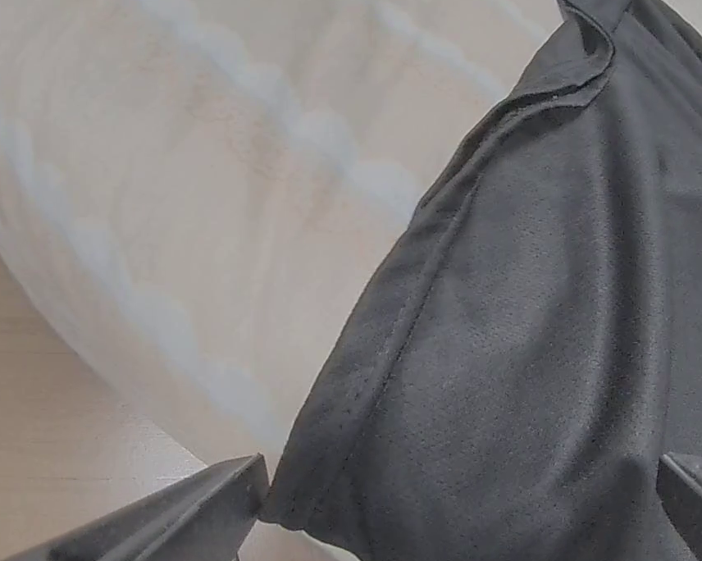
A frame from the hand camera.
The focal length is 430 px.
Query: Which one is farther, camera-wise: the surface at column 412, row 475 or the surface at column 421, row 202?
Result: The surface at column 421, row 202
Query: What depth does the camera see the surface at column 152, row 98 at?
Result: 13.0 cm
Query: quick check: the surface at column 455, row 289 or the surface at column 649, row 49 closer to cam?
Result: The surface at column 455, row 289
